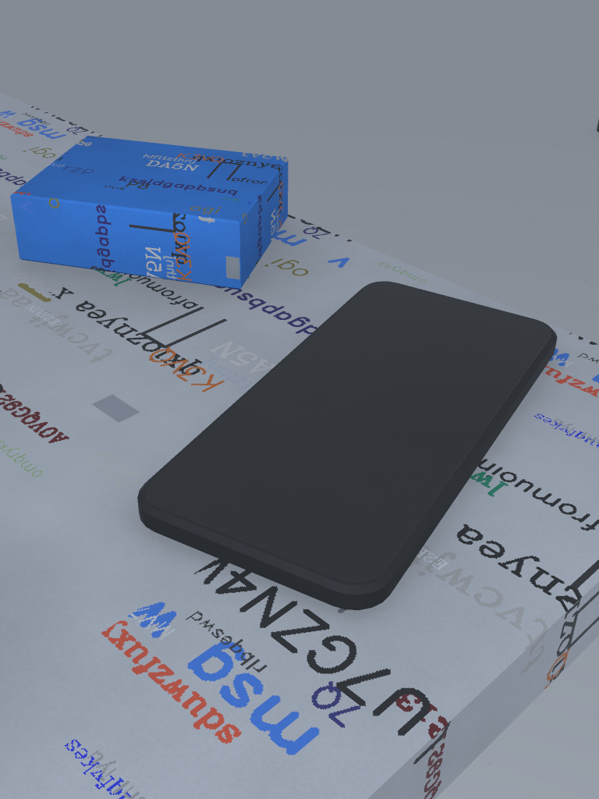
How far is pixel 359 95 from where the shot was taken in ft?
10.04

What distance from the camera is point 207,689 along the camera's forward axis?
0.708ft

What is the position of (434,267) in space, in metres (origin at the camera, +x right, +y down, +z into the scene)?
(0.281, -0.276, 2.095)

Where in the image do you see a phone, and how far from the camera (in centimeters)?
[352, 443], 27.7 centimeters

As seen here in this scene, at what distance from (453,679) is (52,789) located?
8.6cm

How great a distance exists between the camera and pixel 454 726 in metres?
0.22

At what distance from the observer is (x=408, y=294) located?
350 millimetres

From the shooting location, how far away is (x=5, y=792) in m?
0.19

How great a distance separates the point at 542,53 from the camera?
3.50m

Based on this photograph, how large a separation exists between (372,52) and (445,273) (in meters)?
1.68

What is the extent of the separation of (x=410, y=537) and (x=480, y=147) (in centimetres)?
259.8

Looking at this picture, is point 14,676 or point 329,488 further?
point 329,488

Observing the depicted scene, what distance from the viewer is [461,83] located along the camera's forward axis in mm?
3180

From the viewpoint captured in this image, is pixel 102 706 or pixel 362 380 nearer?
pixel 102 706

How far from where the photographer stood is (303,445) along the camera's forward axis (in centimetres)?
27.6

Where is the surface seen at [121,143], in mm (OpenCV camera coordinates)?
(-74, -106, 416)

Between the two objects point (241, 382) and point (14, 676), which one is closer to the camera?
point (14, 676)

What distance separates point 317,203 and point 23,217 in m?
2.03
